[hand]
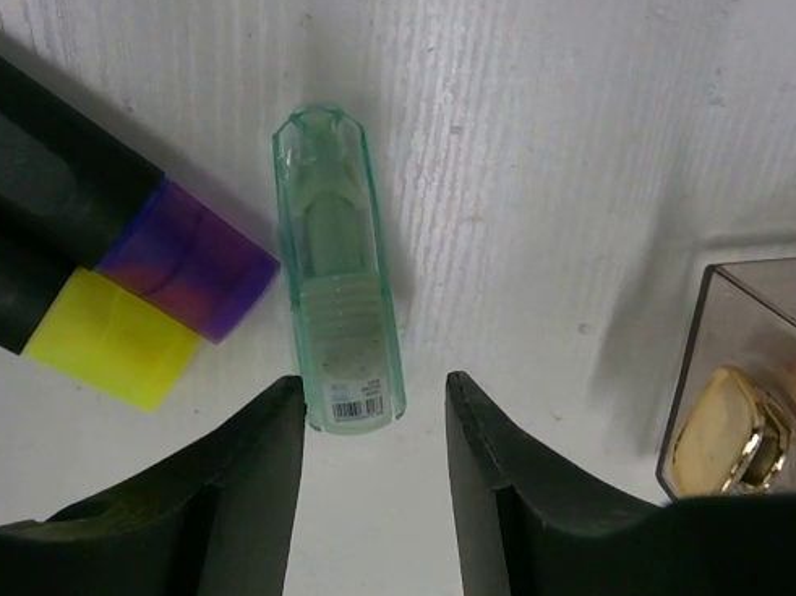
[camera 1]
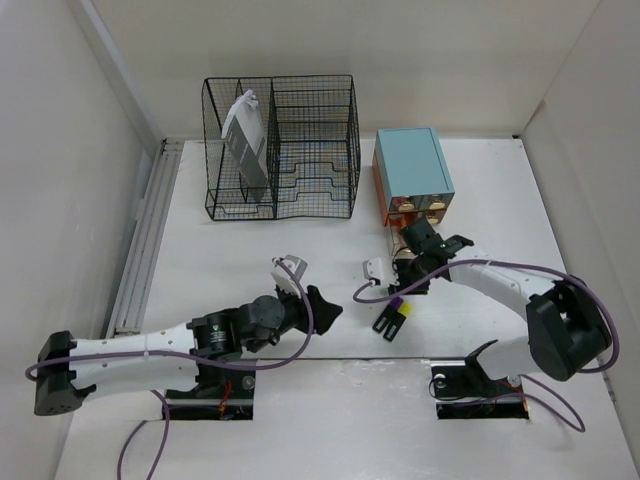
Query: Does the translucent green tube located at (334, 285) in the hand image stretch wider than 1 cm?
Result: yep
